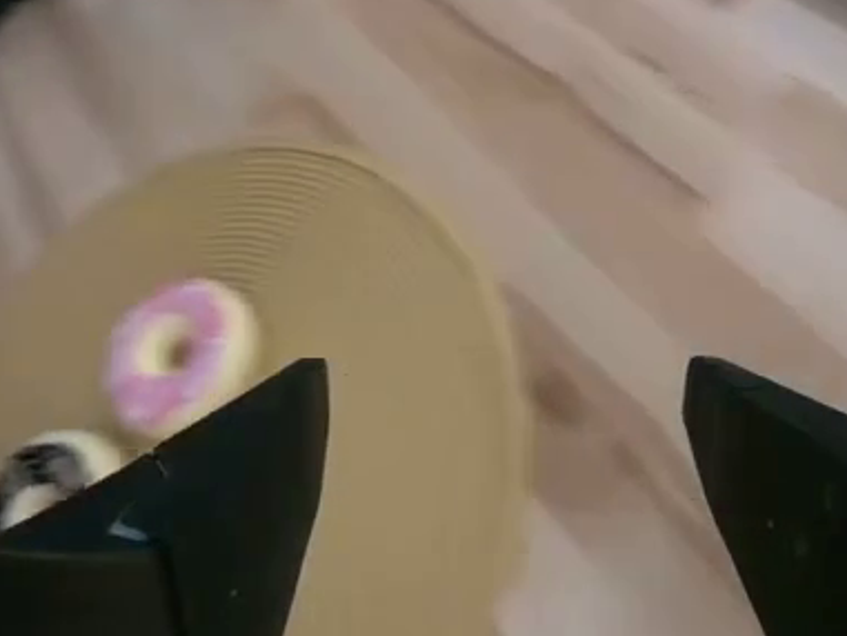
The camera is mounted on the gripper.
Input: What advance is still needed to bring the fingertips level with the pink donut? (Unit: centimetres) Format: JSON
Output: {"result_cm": 24}
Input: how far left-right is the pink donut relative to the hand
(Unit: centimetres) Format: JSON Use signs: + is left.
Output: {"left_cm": 15}
